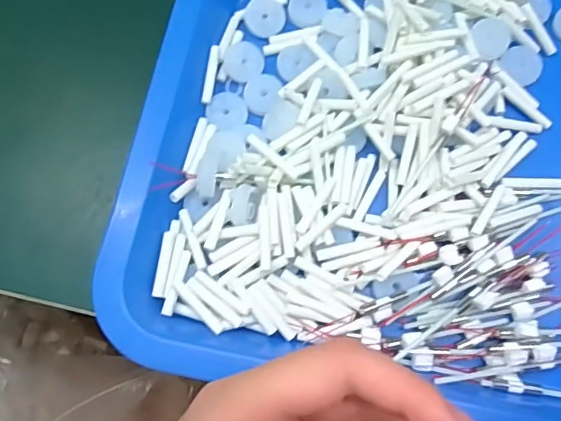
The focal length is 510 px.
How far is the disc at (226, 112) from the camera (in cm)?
26.3
